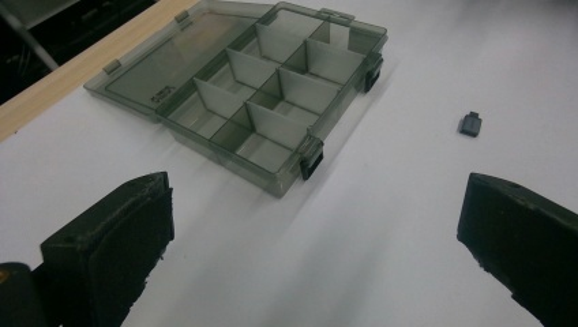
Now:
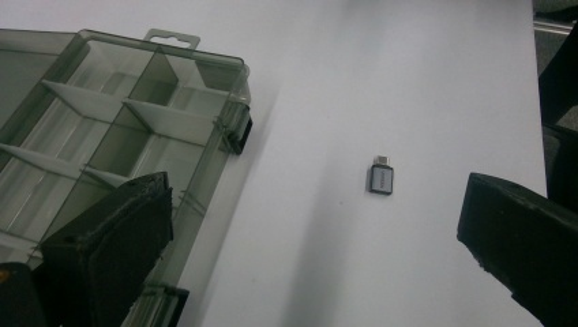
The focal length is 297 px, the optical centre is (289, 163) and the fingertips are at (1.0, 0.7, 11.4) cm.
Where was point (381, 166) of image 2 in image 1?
[472, 116]
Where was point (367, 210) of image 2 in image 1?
[455, 143]
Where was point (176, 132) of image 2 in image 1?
[326, 71]
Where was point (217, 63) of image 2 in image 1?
[366, 31]
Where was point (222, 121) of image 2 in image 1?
[367, 62]
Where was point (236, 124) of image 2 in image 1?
[373, 67]
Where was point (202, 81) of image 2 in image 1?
[347, 45]
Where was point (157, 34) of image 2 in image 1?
[326, 11]
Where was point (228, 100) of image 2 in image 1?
[371, 52]
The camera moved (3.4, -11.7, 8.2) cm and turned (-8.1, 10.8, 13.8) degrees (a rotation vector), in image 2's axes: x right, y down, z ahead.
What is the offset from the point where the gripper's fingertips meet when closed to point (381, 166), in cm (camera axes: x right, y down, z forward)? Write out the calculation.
In image 1: (472, 116)
Lens distortion: small
With the camera's turn undone = (472, 116) rotated by (8.1, -10.8, -13.8) degrees = (388, 44)
Shift in y = 44 − 166 = -122 px
Pixels from centre = 44 − 163 = -119 px
Depth = (focal length × move down − pixels from centre × move ahead) / shift = (297 × (-11.7) − (-119) × 8.2) / (-122) = (-3474.9 − (-975.8)) / (-122) = -2499.1 / (-122) = 20.5 cm
Right of the camera = (x − centre x) × depth / focal length = (381 − 289) × 20.5 / 297 = 6.4 cm
Down from the camera = (y − centre y) × depth / focal length = (166 − 163) × 20.5 / 297 = 0.2 cm
From the fingertips = (right, down, depth) − fingertips = (6.4, 0.2, 20.5) − (1.0, 0.7, 11.4) = (5.4, -0.5, 9.1) cm
Is that point where the fingertips would close? no
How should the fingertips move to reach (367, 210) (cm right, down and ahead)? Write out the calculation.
In image 1: (455, 143)
Lens distortion: small
With the camera's turn undone = (455, 143) rotated by (8.1, -10.8, -13.8) degrees = (378, 73)
Shift in y = 73 − 210 = -137 px
Pixels from centre = 73 − 163 = -90 px
Depth = (focal length × move down − pixels from centre × move ahead) / shift = (297 × (-11.7) − (-90) × 8.2) / (-137) = (-3474.9 − (-738)) / (-137) = -2736.9 / (-137) = 20.0 cm
Right of the camera = (x − centre x) × depth / focal length = (367 − 289) × 20.0 / 297 = 5.3 cm
Down from the camera = (y − centre y) × depth / focal length = (210 − 163) × 20.0 / 297 = 3.2 cm
From the fingertips = (right, down, depth) − fingertips = (5.3, 3.2, 20.0) − (1.0, 0.7, 11.4) = (4.3, 2.5, 8.6) cm
Is that point where the fingertips would close? no
